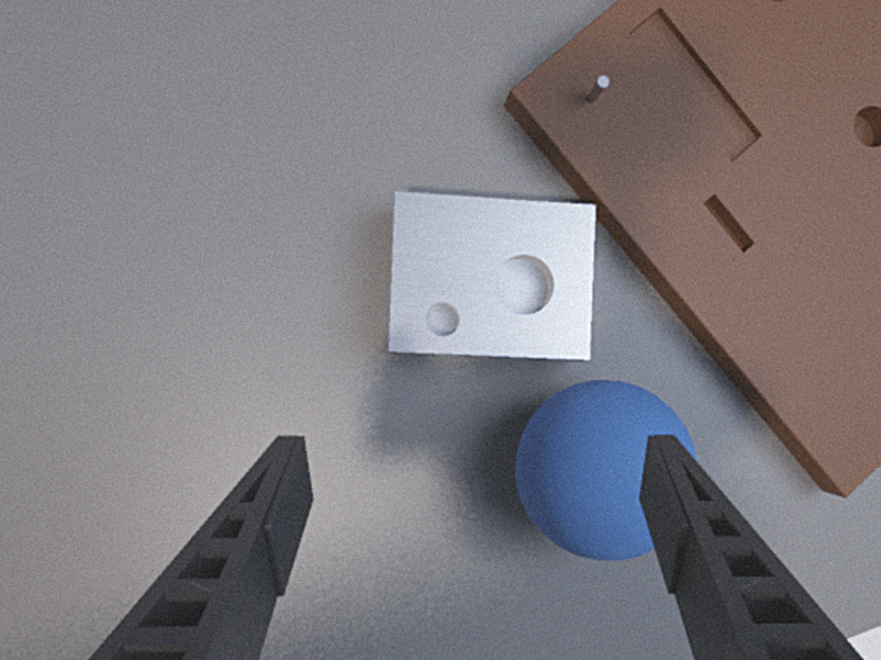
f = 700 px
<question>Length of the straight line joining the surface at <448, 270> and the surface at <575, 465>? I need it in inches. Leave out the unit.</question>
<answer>3.3</answer>
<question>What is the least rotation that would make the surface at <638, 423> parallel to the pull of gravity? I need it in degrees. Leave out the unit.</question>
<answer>53</answer>
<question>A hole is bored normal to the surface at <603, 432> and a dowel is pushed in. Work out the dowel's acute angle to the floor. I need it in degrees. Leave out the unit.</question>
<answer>54</answer>
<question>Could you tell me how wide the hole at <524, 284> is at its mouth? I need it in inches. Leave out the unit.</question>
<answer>0.9</answer>
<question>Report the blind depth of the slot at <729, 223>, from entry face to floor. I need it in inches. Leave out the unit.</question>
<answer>0.4</answer>
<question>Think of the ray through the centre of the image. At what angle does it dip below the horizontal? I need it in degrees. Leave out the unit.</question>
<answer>86</answer>
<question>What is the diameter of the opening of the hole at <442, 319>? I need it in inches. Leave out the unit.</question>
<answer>0.5</answer>
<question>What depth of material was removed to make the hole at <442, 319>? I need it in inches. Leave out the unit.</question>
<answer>0.4</answer>
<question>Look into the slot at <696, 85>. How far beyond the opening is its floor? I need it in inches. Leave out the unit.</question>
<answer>0.2</answer>
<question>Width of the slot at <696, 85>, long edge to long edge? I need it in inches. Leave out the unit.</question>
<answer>0.7</answer>
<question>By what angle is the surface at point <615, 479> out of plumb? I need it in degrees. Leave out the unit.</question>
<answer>80</answer>
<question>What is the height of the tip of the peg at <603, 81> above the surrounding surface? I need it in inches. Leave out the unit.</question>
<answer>0.7</answer>
